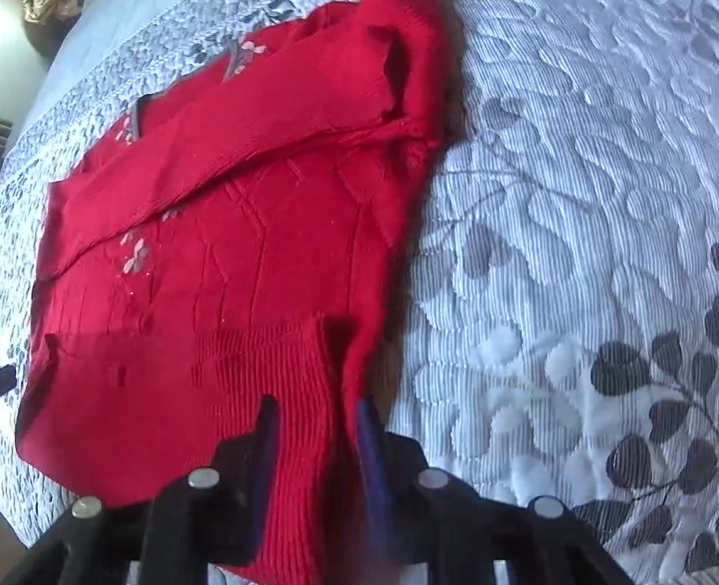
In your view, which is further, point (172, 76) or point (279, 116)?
point (172, 76)

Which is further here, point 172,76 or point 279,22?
point 172,76

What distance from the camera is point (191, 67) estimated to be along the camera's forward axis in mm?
354

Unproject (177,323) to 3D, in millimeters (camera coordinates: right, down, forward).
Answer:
(-119, 20, 233)

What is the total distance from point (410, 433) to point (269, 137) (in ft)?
0.627

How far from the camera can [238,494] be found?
7.1 centimetres

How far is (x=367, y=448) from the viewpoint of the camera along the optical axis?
0.090 meters

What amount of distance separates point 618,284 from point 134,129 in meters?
0.462

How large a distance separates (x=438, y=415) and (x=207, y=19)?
19.85 inches

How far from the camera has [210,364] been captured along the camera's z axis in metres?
0.210

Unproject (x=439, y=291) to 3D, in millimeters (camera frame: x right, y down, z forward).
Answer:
(34, -1, 164)

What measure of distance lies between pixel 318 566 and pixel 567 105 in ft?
0.774

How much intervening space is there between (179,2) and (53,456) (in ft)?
2.088

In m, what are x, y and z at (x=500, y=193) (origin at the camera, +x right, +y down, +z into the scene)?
(0.064, -0.044, 0.161)

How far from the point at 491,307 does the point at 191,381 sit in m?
0.174

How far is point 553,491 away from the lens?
0.391ft

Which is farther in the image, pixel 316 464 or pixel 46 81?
pixel 46 81

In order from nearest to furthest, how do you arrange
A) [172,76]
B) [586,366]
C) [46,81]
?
[586,366]
[172,76]
[46,81]

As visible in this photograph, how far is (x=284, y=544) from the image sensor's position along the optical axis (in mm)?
135

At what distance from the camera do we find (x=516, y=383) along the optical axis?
137 mm

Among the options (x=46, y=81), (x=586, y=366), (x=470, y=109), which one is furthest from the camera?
(x=46, y=81)

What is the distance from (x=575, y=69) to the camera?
15.4 cm

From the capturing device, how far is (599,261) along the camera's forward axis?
133 mm
